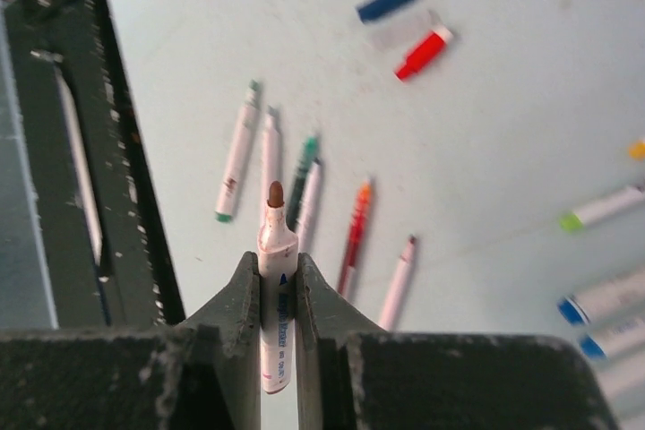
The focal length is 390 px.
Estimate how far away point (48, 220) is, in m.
0.376
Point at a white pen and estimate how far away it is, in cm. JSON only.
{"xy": [247, 116], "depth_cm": 30.2}
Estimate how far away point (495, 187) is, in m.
0.240
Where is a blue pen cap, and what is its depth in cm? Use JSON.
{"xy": [569, 309], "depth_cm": 21.3}
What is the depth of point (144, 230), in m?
0.337
